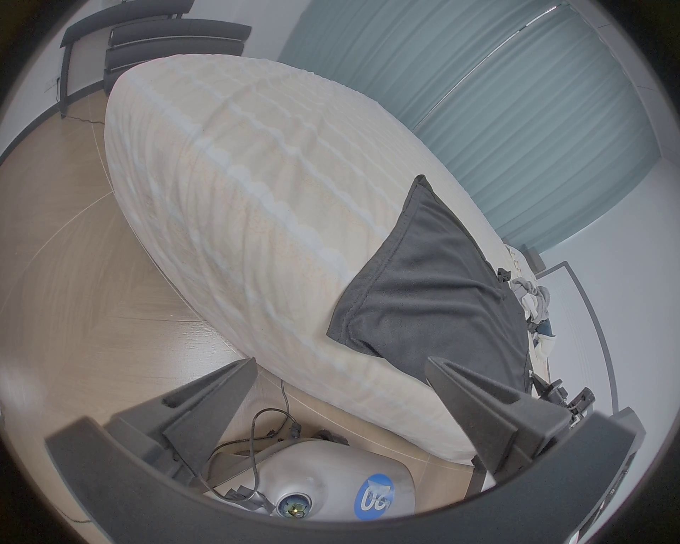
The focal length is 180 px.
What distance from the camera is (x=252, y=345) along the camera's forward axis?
0.239 metres

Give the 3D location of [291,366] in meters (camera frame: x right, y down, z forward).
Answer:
(-0.062, 0.120, 0.216)

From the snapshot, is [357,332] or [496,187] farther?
[496,187]

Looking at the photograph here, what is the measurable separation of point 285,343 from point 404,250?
16.4 centimetres

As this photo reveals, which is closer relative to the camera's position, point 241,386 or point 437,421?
point 241,386

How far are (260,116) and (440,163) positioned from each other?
1.132 metres

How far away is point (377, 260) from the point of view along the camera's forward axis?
6.69 inches

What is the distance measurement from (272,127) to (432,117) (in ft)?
5.323

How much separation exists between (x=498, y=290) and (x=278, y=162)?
0.535 m

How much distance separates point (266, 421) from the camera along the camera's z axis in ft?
1.211

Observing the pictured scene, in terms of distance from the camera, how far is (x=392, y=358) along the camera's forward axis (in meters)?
0.139

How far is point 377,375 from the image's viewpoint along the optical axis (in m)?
0.159

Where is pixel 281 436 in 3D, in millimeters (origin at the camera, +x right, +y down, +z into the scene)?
(-150, 426, 365)

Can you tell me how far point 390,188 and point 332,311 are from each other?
0.222 metres

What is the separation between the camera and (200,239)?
0.144m

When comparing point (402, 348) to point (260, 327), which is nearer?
point (402, 348)

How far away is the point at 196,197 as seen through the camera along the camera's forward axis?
126mm

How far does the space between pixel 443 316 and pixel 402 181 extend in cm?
26.3

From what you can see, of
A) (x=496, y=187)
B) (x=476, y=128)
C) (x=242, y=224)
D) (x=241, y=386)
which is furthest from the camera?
(x=496, y=187)

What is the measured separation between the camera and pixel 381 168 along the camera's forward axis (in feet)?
0.969

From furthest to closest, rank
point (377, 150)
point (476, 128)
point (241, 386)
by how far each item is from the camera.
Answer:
point (476, 128) → point (377, 150) → point (241, 386)

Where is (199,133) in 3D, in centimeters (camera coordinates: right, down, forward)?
(-13.6, -13.5, 12.4)

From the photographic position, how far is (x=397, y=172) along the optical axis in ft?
1.092
